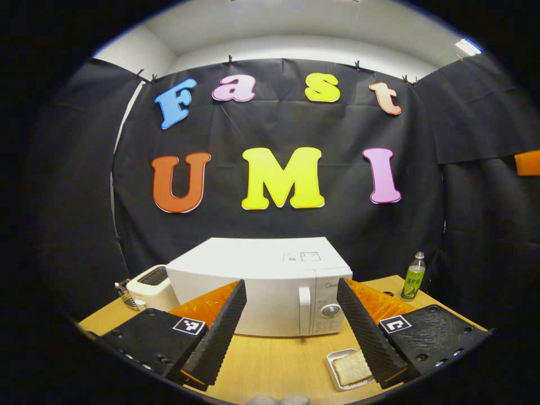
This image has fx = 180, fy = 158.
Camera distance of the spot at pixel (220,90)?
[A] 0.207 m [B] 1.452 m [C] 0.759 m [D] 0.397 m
[C] 0.759 m

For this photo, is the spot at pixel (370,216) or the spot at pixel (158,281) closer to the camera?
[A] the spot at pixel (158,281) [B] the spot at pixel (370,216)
[A] the spot at pixel (158,281)

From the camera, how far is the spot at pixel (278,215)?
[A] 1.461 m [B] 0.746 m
[B] 0.746 m

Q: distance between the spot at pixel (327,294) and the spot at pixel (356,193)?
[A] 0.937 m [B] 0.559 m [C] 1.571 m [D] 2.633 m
[B] 0.559 m

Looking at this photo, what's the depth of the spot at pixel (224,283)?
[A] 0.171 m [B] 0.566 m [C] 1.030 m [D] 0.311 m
[D] 0.311 m

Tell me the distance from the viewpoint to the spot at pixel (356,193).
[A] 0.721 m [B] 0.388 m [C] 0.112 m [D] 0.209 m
[A] 0.721 m

